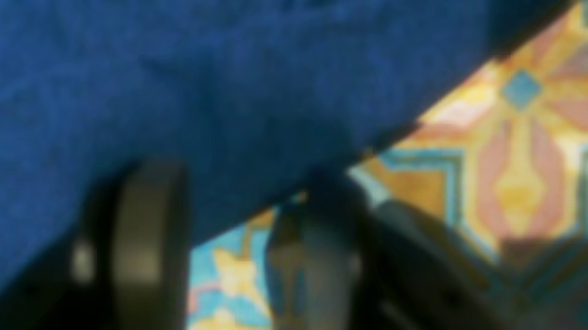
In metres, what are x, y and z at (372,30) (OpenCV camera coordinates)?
(0.020, -0.035, 0.166)

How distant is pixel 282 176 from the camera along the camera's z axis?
167 millimetres

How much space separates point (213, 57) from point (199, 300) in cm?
7.4

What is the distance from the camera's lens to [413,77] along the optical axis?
164 mm

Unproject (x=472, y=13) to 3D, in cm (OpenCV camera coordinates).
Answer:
(4.4, -3.7, 16.0)

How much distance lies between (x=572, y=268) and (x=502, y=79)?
5.2 cm

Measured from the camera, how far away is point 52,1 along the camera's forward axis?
19.3 centimetres

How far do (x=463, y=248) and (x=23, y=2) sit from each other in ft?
0.522

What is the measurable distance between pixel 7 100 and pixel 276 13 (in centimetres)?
9.3

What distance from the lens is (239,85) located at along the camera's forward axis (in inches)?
6.87

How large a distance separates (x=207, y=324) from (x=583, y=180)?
4.40 inches

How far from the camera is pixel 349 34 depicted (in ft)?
0.549

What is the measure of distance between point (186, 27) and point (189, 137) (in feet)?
0.110

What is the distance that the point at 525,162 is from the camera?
161 mm

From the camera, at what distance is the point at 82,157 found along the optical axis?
0.186m

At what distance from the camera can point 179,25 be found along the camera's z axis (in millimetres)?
183

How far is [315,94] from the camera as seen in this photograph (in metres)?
0.169

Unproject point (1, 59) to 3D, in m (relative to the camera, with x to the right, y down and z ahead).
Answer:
(-0.099, -0.036, 0.196)
